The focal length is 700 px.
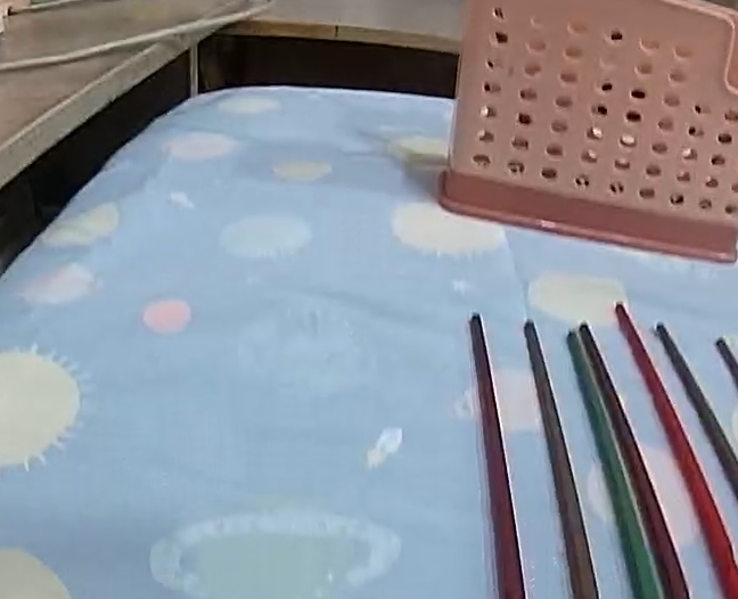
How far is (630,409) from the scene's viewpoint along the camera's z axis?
26.5 centimetres

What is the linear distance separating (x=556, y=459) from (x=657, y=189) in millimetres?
203

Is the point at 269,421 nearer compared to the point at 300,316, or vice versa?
the point at 269,421

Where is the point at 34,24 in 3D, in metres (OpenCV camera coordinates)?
(-0.291, -0.263, 0.548)

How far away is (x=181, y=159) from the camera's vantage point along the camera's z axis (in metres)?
0.431

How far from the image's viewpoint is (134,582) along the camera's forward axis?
0.185 metres

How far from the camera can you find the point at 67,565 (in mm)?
187

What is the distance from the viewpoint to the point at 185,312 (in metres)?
0.295

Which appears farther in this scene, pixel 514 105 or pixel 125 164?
pixel 125 164

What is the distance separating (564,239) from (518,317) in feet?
0.295

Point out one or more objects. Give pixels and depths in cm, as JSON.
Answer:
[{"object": "blue patterned cloth", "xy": [182, 424], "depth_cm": 24.0}, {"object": "pink perforated utensil holder", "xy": [604, 116], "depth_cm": 35.2}]

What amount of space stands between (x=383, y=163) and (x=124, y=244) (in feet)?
0.577

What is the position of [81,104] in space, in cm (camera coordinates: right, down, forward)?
(-15.8, -11.7, 36.4)

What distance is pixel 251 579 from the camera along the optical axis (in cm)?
18.9

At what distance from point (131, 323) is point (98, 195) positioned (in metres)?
0.139

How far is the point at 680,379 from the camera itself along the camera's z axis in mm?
284

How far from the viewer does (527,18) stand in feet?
1.088

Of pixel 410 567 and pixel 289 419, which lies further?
pixel 289 419
